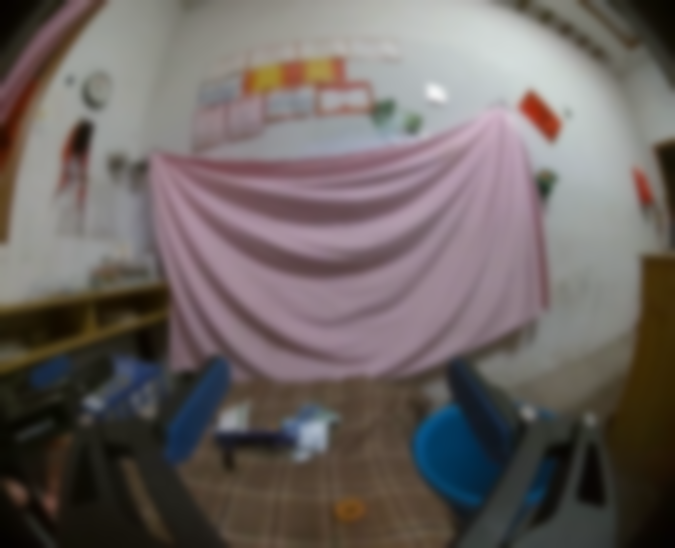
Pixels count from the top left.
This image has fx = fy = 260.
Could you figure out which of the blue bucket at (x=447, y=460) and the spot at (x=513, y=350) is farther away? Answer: The spot at (x=513, y=350).
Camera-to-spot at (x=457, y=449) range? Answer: 37.9 centimetres.
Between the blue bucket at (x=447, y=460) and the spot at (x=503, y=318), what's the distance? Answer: 83.7 centimetres.
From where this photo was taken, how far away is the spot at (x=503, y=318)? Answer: 99.1 centimetres.
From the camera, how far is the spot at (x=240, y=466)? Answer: 23.4 centimetres.
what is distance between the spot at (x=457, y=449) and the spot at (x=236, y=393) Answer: 43.2 centimetres.
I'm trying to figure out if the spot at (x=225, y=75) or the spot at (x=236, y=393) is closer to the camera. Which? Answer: The spot at (x=236, y=393).
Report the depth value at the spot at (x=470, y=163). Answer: 98.7 centimetres.
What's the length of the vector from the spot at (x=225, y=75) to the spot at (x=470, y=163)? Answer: 139.1 centimetres.
